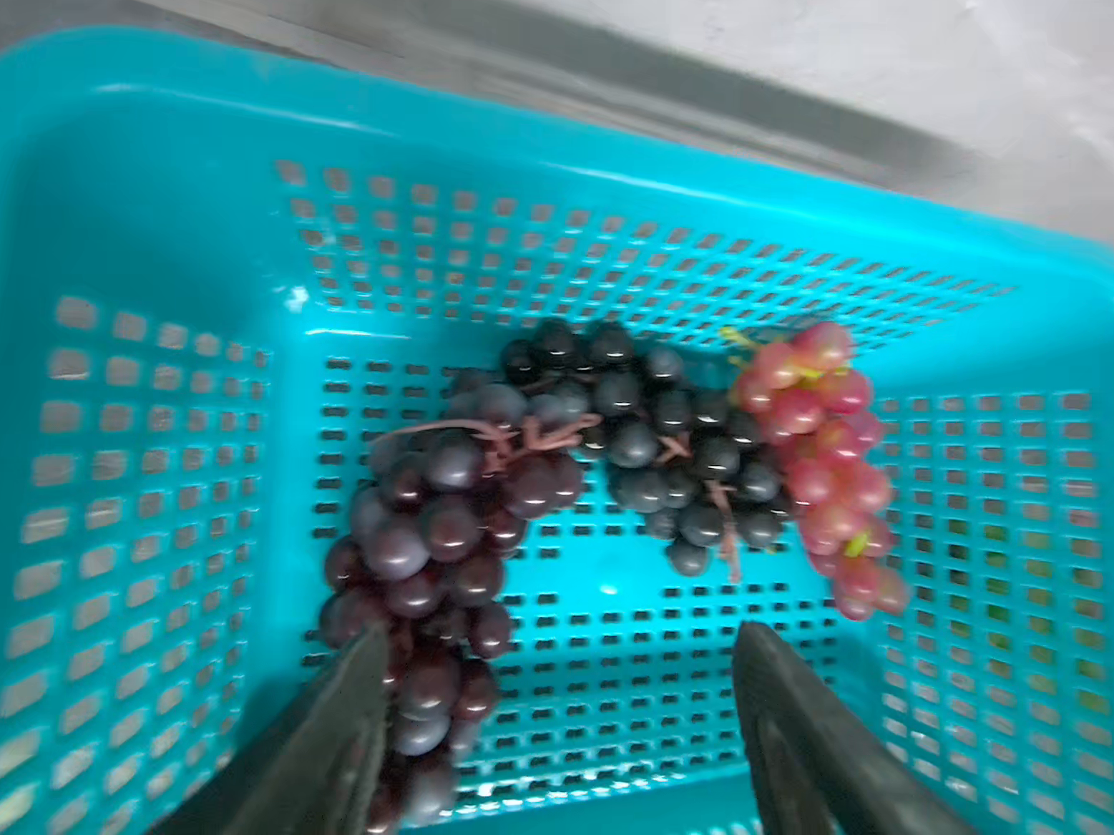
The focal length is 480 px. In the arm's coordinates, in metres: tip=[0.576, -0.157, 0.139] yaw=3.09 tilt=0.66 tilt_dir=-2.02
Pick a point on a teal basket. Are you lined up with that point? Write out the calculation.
Teal basket: pixel (224, 242)
Spot straight below the gripper: (503, 573)
Error right in the image ~ -0.084 m
Error up in the image ~ 0.095 m
Image right, in the arm's axes = (cos(yaw), sin(yaw)) = (cos(3.09), sin(3.09)) = (-0.999, 0.052)
Image up, in the arm's axes = (-sin(yaw), cos(yaw)) = (-0.052, -0.999)
Move = error right * image right + error up * image up = -0.084 * (-0.999, 0.052) + 0.095 * (-0.052, -0.999) = (0.079, -0.099) m
New position = tip + move = (0.576, -0.157) + (0.079, -0.099) = (0.655, -0.256) m
Length of the move = sqrt(0.079**2 + (-0.099)**2) = 0.127 m
Lined up (within 0.02 m)? 0.127 >= 0.02, so no
